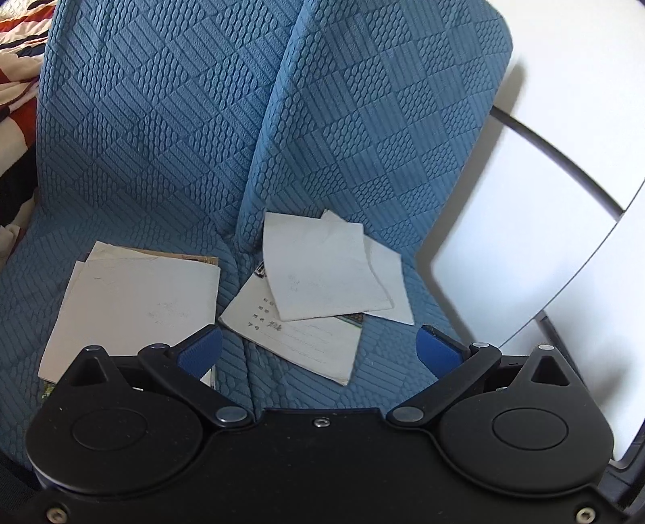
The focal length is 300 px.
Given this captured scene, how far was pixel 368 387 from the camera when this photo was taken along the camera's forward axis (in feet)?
1.136

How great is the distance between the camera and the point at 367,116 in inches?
14.96

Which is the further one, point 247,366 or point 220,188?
point 220,188

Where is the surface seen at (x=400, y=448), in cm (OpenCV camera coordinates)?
(1.6, 3.8, 5.0)

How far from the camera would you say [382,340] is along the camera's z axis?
16.33 inches

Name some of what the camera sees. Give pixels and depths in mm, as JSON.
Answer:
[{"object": "blue quilted sofa", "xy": [363, 121], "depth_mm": 384}, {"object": "dark rail", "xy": [552, 153], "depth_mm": 400}, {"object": "lined booklet", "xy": [306, 339], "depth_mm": 371}]

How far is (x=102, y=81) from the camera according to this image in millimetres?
267

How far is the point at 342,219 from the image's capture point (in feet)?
1.713

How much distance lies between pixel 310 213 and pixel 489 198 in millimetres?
359

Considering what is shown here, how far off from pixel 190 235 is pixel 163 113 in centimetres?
18.5

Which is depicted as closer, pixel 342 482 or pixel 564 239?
pixel 342 482

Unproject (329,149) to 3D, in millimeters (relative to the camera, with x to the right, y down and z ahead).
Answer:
(12, -143, 395)

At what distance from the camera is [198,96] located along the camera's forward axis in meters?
0.326

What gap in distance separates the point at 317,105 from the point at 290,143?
6.1 centimetres

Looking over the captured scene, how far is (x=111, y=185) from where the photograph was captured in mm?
362

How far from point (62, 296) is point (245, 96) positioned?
1.110 feet

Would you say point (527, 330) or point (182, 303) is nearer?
point (182, 303)

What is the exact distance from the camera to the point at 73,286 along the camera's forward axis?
24.5 cm
